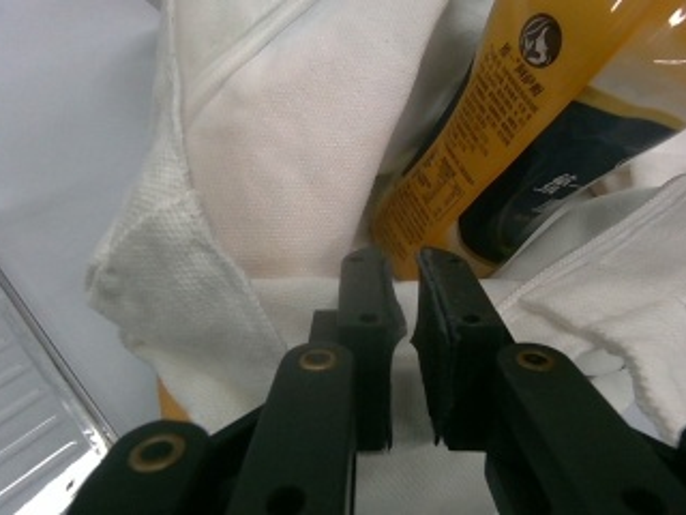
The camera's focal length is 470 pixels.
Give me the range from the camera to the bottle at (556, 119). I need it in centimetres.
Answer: 11.0 centimetres.
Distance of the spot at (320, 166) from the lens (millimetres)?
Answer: 119 millimetres.
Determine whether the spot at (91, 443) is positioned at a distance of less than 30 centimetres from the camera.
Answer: Yes.
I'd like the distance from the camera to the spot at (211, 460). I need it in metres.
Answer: 0.058 metres.
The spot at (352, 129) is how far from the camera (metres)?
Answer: 0.126 metres.
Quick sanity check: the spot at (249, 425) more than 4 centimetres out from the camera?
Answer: Yes.
